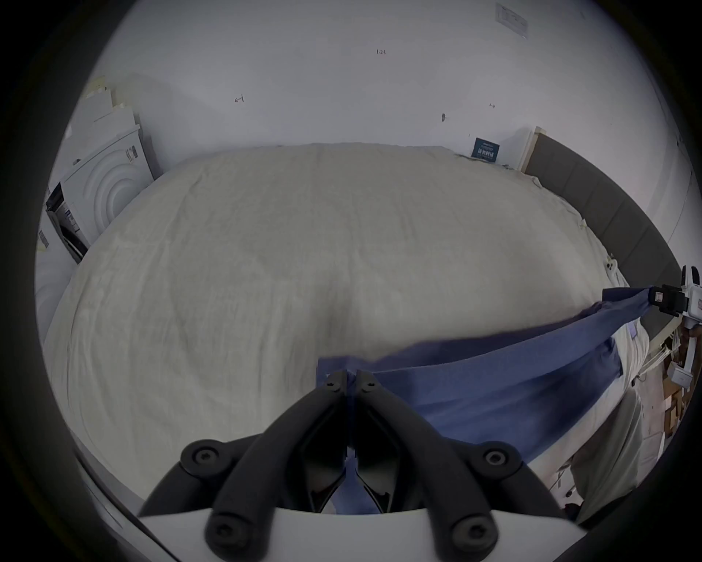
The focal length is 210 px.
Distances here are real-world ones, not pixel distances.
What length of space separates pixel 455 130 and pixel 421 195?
75.6cm

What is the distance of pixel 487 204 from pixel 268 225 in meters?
0.553

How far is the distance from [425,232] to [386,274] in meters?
0.136

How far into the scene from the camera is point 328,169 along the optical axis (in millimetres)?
536

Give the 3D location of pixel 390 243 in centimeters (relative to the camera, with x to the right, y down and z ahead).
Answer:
(6.4, -6.3, 33.7)

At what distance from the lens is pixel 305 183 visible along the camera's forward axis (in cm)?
46.5

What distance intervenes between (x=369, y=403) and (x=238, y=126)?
117.8 centimetres

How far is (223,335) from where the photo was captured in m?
0.223

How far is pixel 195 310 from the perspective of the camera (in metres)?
0.240

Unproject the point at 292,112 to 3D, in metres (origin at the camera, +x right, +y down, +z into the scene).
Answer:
(-0.270, -0.778, 0.718)

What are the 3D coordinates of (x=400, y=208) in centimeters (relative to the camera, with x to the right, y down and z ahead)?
(10.1, -15.4, 40.8)

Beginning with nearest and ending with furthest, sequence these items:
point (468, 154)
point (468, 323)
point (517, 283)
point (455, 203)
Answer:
point (468, 323) < point (517, 283) < point (455, 203) < point (468, 154)

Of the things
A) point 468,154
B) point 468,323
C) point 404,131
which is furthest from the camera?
point 468,154

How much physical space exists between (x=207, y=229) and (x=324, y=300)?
0.300m

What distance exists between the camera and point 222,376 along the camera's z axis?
19.2cm

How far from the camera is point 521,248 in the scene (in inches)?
14.27

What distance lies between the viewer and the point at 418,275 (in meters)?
0.298

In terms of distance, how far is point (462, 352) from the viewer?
0.730ft

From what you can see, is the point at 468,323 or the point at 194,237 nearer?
the point at 468,323

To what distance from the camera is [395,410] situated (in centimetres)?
6.9

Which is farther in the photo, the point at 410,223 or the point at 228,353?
the point at 410,223

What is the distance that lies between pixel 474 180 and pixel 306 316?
27.13 inches
